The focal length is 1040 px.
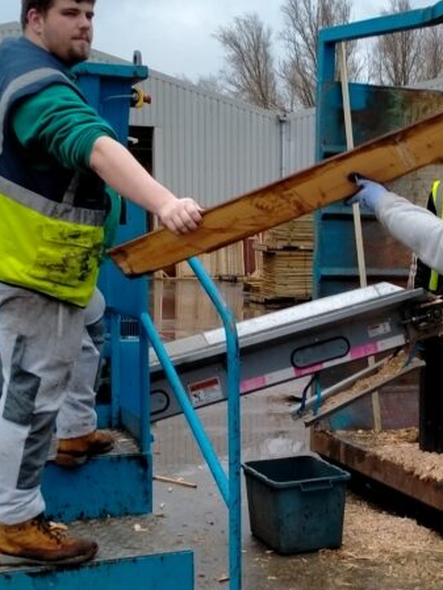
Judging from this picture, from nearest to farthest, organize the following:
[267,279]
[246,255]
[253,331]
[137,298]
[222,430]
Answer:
[137,298] → [253,331] → [222,430] → [267,279] → [246,255]

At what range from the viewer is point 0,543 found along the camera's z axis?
138 inches

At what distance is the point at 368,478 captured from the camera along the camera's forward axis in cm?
637

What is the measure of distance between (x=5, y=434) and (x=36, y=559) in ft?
1.42

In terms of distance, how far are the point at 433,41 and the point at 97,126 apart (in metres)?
42.2

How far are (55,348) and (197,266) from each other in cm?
57

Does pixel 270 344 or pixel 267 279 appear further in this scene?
pixel 267 279

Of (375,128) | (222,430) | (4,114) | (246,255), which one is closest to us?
(4,114)

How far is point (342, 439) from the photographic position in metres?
6.56

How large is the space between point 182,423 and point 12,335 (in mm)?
5362

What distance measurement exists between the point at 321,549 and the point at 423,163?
2963 millimetres

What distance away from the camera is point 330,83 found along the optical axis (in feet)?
23.2

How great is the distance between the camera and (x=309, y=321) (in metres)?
5.17

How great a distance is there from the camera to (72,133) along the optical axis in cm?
310

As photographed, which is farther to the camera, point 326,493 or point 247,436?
point 247,436

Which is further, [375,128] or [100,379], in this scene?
[375,128]

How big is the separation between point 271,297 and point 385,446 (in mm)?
7427

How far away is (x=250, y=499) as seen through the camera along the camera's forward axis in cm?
552

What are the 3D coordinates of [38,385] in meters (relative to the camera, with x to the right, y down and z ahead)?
(-0.59, 0.30, 3.45)

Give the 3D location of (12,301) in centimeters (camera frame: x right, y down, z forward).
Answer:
(-67, 2, 343)

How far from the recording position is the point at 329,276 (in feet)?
23.4

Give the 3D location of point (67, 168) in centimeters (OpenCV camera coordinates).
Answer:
(-48, -40, 335)

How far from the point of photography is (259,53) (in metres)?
46.7
